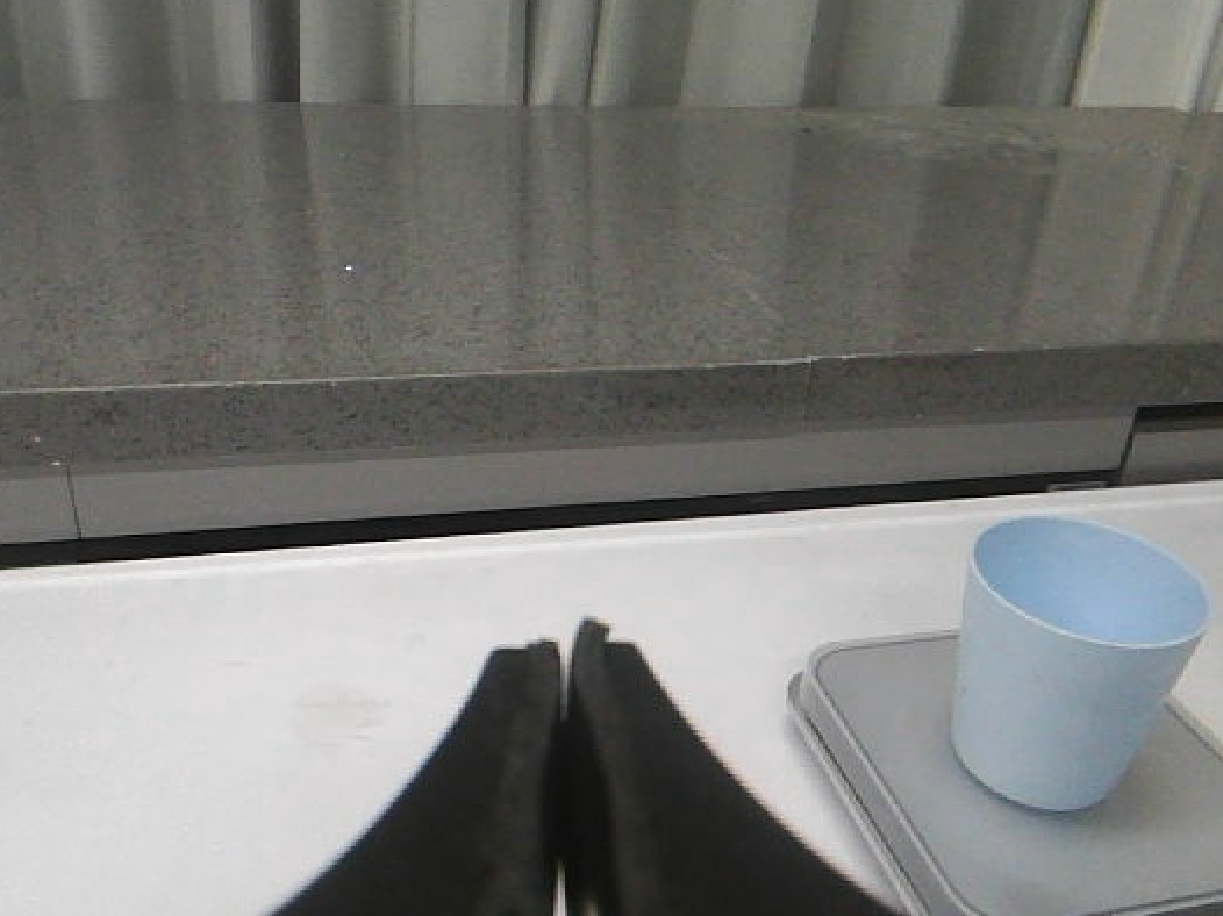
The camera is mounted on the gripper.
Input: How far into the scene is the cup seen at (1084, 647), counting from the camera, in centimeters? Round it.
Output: 36
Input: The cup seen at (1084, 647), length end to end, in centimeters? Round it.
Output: 10
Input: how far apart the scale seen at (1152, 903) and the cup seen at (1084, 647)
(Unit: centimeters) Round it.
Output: 9
